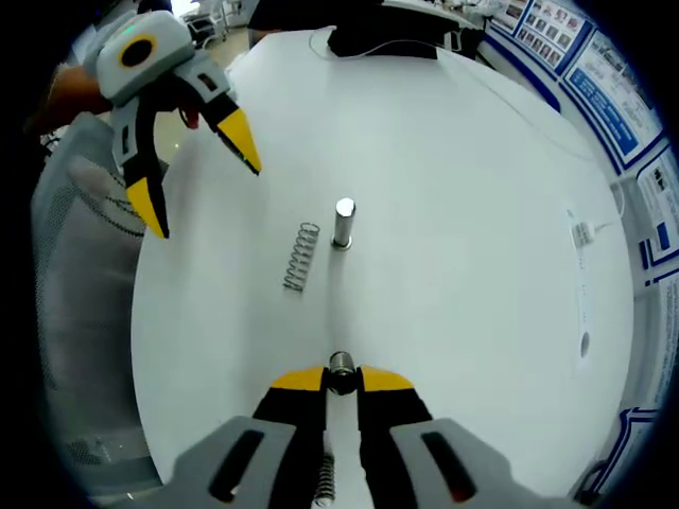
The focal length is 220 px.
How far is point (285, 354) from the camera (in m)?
0.156
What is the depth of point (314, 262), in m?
0.176
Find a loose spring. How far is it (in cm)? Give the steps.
Pixel: (302, 256)
Edges: (292, 291), (310, 223)
Apparent span = √((310 - 292)² + (291 - 223)²) = 70 px
Actual span ≈ 5.7 cm
Distance = focal length · actual span / apparent span = 220 · 5.7 / 70 = 17.9 cm
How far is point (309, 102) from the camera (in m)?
0.227
